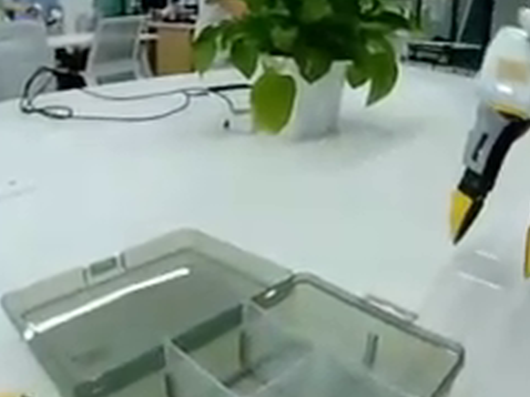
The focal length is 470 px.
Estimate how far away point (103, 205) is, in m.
0.473
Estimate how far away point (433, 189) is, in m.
0.574
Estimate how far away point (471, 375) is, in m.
0.268
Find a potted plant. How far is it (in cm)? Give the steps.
Location: (318, 29)
Edge pixels: (203, 33), (397, 54)
Span in the image = sqrt((397 - 203)^2 + (54 - 33)^2) = 195 px
Physical span ≈ 29.9 cm
Depth = focal length * physical span / span in the image = 470 * 29.9 / 195 = 72.1 cm
